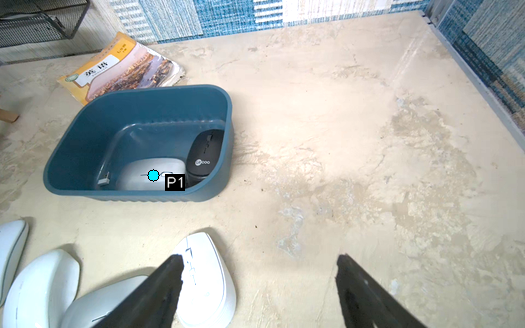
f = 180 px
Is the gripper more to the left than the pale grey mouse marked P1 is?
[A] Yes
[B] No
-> B
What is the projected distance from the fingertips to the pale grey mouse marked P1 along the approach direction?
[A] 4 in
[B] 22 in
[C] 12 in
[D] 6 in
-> D
